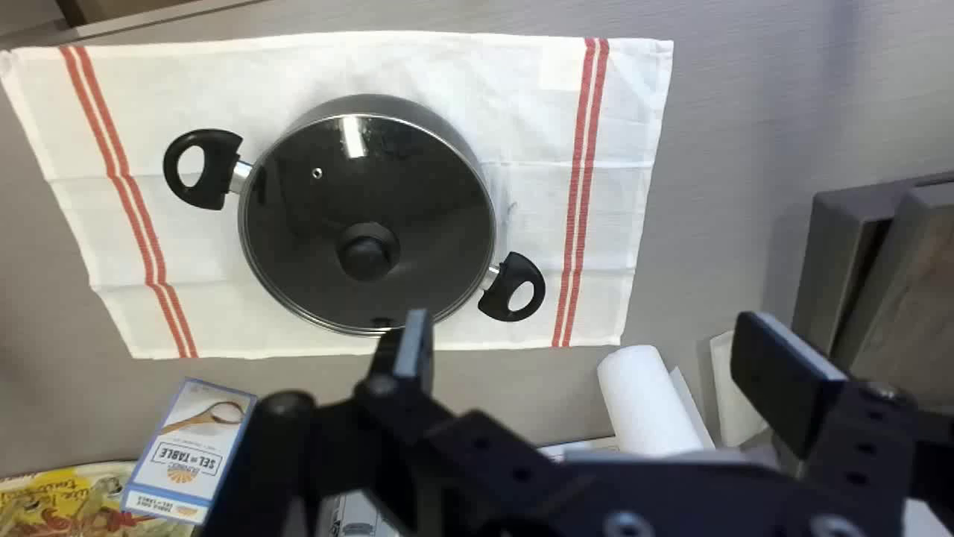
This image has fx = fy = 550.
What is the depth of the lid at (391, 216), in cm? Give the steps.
Physical span ≈ 24.8 cm
Edges: (245, 251), (486, 194)
Span in pixels = √((486 - 245)² + (251 - 194)²) = 248 px
Depth = focal length · physical span / span in pixels = 550 · 24.8 / 248 = 55.0 cm
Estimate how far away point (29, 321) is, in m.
0.708
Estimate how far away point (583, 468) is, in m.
0.093
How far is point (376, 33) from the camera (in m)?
0.538
